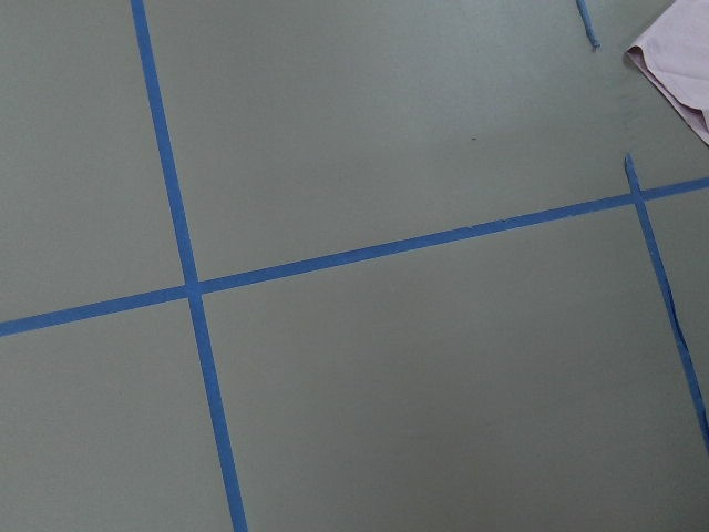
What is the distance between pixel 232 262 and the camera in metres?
0.411

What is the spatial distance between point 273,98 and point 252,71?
0.094 feet

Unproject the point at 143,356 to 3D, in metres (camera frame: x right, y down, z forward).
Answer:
(-0.160, 0.066, 0.391)

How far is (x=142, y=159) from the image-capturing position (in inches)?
16.13

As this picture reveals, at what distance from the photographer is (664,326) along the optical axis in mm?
461

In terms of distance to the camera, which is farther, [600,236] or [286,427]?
[600,236]

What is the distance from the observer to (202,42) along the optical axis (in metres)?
0.431

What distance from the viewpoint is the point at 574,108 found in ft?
1.569

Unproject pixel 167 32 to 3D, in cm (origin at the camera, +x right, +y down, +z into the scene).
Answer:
(-15.6, -19.6, 42.7)

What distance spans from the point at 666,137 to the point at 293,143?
1.161ft

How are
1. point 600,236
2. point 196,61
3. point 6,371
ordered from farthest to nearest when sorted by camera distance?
point 600,236 > point 196,61 > point 6,371

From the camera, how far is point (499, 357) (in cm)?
43.4

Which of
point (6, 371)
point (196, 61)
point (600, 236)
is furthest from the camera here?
point (600, 236)

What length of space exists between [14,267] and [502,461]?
1.342 ft

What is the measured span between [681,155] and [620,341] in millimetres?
193

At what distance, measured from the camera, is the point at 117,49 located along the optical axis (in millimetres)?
419

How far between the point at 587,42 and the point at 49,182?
0.490m

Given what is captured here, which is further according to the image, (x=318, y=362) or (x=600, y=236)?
(x=600, y=236)

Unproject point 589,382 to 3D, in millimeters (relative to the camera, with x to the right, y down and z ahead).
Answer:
(202, 98, 443)

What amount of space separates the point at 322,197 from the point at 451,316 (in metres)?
0.146

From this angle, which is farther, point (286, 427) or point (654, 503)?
point (654, 503)

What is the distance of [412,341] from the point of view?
42.4 centimetres

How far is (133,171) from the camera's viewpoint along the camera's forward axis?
0.407 meters
